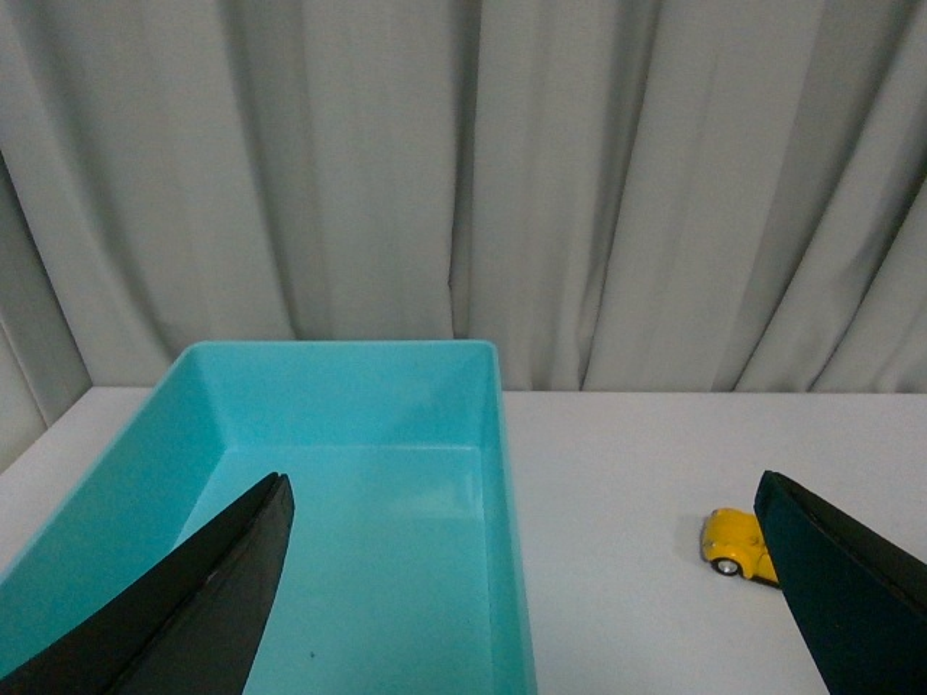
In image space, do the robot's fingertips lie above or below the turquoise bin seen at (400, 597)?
The robot's fingertips appear above the turquoise bin seen at (400, 597) in the photo.
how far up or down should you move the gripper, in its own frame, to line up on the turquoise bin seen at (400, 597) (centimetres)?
It's 25.0 cm down in the gripper's frame.
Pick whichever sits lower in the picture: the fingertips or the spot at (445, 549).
In the picture, the spot at (445, 549) appears lower than the fingertips.
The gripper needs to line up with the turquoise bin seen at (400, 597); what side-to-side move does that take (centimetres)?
My estimate is 4.9 cm to the left.
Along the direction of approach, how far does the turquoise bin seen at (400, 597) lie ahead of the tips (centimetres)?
Around 16.6 cm forward.
